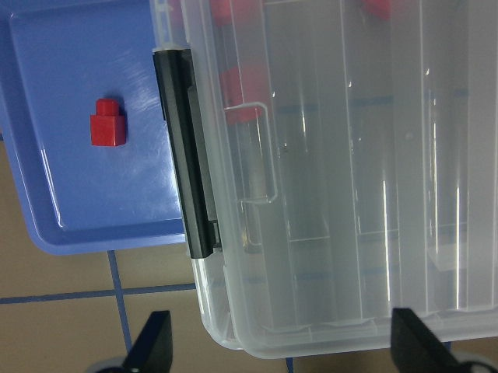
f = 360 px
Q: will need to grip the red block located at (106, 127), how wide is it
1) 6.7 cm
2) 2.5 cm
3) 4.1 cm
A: 3)
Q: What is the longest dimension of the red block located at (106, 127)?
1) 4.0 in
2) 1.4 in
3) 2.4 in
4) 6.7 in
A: 3)
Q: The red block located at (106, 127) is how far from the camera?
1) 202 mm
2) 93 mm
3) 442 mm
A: 3)
